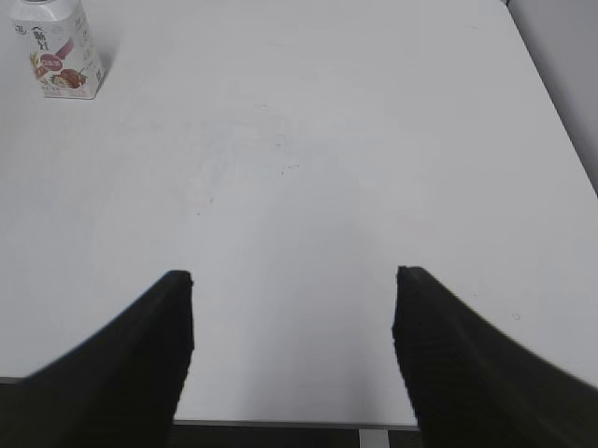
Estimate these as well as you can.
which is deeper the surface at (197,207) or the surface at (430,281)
the surface at (197,207)

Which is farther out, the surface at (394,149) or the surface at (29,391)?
the surface at (394,149)

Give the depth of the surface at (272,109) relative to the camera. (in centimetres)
52.4 centimetres

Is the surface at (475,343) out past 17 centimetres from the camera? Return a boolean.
false

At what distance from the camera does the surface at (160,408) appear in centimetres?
9.5 centimetres

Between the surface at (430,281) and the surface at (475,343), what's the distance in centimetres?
2.7 centimetres

